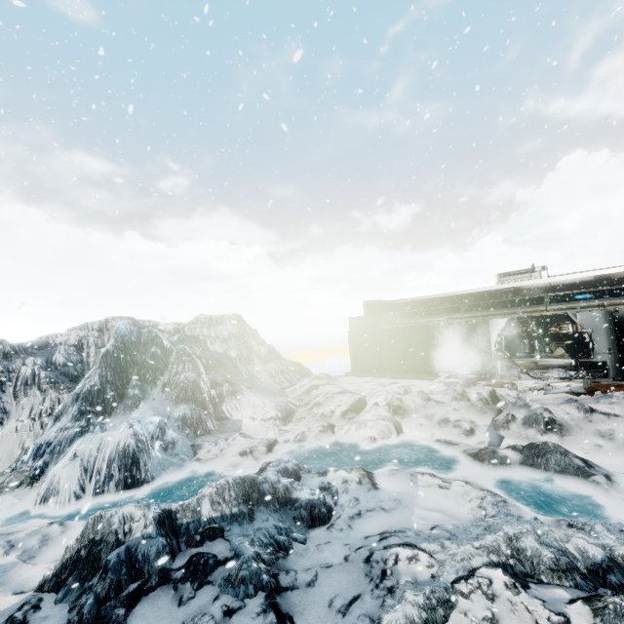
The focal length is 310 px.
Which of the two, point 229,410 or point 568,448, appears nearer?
point 568,448

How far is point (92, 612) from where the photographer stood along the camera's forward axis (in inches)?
176

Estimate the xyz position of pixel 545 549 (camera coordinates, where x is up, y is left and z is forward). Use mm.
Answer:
(-3641, -3581, 4785)

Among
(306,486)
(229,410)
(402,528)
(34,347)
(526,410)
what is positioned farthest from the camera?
(34,347)

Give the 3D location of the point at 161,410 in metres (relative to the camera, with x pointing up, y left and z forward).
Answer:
(-4.19, 6.38, 13.21)

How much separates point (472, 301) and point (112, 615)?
18.2 m

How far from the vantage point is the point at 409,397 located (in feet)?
43.1

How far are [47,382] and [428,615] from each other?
17.3m

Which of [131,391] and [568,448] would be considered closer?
[568,448]

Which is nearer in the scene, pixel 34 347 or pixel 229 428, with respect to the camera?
pixel 229 428

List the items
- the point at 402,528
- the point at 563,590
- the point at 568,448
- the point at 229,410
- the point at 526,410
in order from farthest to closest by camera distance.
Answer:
the point at 229,410 → the point at 526,410 → the point at 568,448 → the point at 402,528 → the point at 563,590

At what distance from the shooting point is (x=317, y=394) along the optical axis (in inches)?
638

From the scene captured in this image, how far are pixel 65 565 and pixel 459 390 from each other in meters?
12.2

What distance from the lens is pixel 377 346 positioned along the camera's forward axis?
19297 millimetres

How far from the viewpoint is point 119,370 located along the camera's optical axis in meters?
14.6

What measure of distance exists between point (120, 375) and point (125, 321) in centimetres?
608

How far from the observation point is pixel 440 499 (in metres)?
7.14

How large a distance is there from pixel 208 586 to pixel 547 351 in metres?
21.3

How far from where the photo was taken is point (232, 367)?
1841cm

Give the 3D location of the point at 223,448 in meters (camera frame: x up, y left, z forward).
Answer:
(-4.91, 3.18, 11.26)

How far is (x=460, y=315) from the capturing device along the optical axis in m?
16.3

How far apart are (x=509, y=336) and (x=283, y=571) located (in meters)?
21.9

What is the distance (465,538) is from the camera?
5.44 meters
